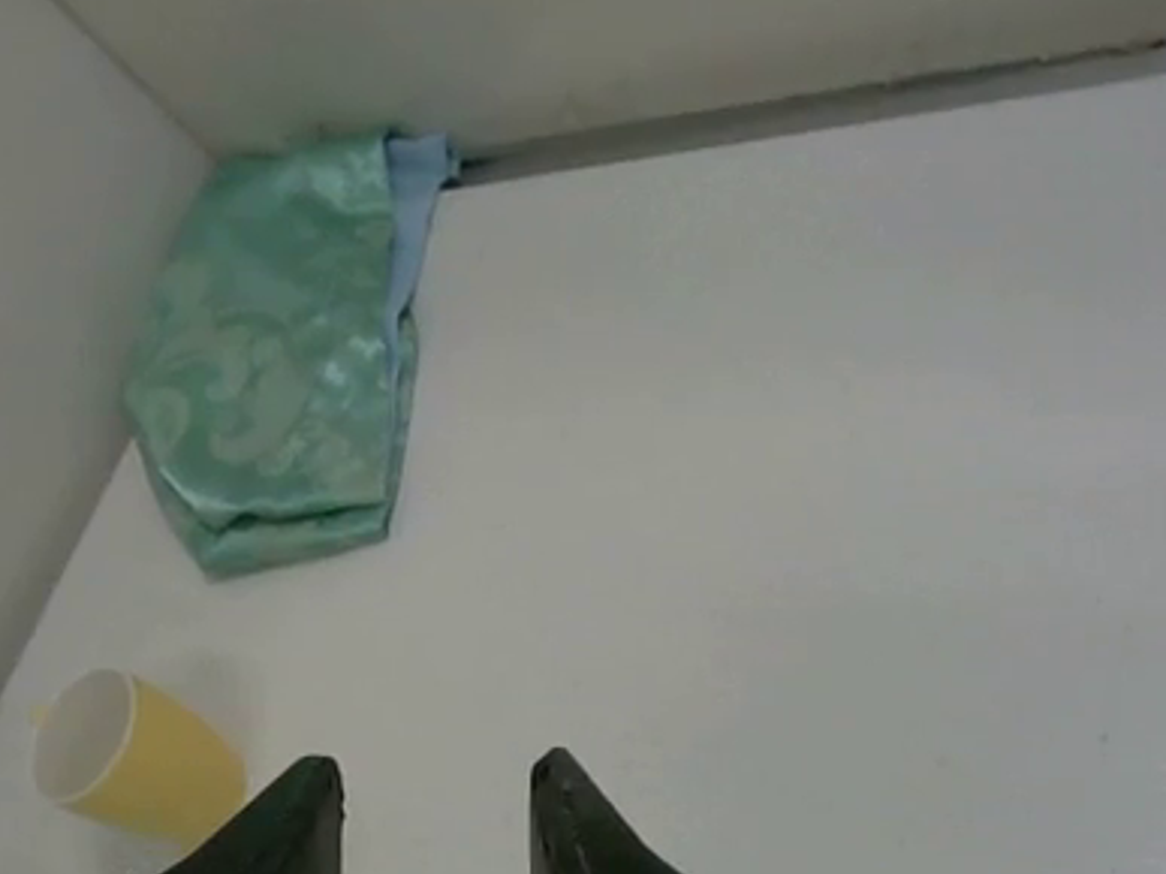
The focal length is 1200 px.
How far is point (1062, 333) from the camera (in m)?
0.528
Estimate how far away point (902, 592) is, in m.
0.518
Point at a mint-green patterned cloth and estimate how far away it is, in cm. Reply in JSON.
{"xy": [272, 375], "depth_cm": 80.6}
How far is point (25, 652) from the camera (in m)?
0.888
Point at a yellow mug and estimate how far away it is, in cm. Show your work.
Position in the image: (125, 757)
Edge pixels: (110, 823), (172, 699)
Size in the image = √((172 - 110)² + (823 - 699)²) = 139 px
Actual size ≈ 7.3 cm
Distance from the camera = focal length × actual size / size in the image = 1200 × 7.3 / 139 = 63.0 cm
